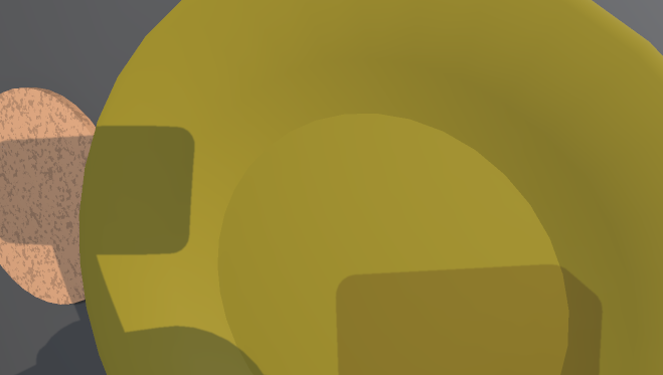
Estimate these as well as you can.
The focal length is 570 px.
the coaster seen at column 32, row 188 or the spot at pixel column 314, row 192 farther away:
the coaster seen at column 32, row 188
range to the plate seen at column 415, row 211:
15.5 centimeters
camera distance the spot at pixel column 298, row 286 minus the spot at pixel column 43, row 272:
-5.6 centimeters
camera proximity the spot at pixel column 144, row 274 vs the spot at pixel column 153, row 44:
the spot at pixel column 153, row 44
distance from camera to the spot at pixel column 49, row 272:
23.1 centimeters
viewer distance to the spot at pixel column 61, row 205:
22.0 centimeters
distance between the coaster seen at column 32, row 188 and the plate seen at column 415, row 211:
15.8 centimeters
